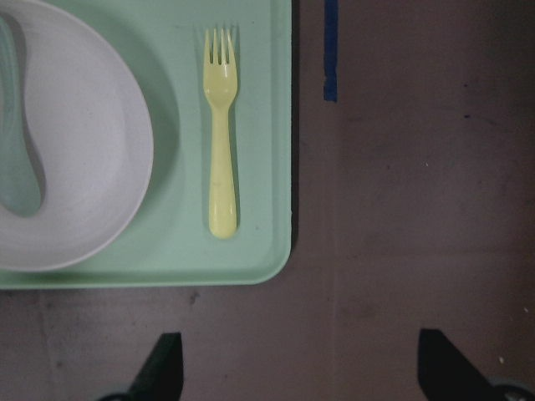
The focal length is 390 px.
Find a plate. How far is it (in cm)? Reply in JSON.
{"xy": [88, 120], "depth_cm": 29.7}
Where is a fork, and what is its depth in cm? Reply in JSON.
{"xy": [220, 75], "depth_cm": 28.9}
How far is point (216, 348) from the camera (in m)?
0.345
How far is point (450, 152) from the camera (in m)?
0.312
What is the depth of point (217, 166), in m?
0.303
